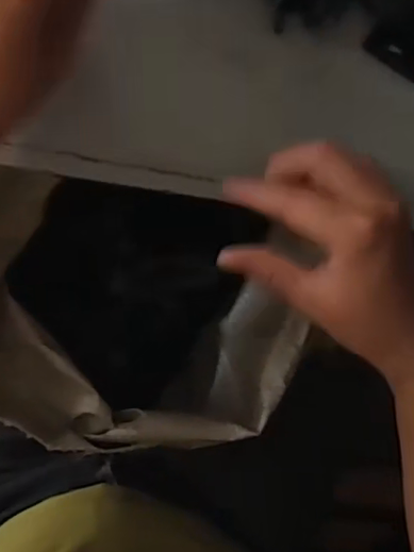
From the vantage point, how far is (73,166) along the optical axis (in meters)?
0.346

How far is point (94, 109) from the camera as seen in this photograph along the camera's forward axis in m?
0.379

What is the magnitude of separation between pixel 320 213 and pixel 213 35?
5.44 inches

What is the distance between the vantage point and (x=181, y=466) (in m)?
0.541

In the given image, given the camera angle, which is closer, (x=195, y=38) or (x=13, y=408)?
(x=195, y=38)

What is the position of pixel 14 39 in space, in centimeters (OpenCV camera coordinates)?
(-8.3, -10.1, 26.4)

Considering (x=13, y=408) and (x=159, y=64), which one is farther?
(x=13, y=408)

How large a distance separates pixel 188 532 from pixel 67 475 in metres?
0.105

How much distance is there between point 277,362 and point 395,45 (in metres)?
0.209

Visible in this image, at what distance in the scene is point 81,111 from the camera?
37.7cm

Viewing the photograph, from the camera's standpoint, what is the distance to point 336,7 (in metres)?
0.354

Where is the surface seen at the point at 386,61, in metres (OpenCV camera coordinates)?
(0.102, -0.123, 0.377)

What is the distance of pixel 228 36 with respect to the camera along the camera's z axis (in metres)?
0.372

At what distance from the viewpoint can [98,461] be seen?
473mm

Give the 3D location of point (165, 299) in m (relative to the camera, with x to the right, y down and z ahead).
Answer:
(-0.039, 0.022, 0.559)

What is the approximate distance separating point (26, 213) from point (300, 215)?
19.8 centimetres

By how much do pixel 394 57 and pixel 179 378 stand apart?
311 mm

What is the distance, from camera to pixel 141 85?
38.0 cm

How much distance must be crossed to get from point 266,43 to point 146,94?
76mm

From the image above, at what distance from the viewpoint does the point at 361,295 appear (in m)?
0.308
